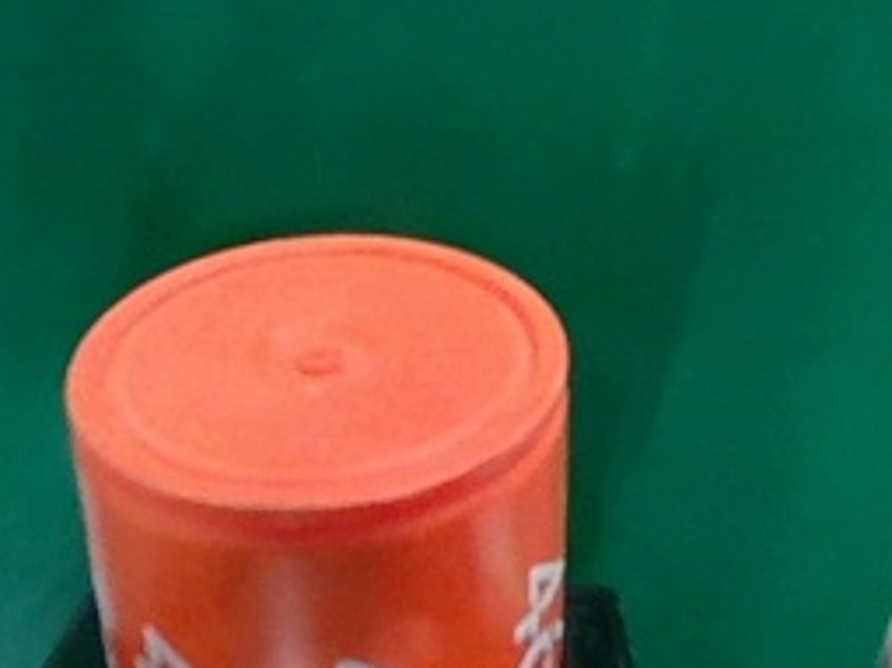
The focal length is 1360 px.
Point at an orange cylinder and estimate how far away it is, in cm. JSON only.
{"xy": [313, 421], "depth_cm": 11.4}
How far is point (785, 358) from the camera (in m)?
0.178
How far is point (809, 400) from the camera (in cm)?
17.9
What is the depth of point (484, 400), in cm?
11.7
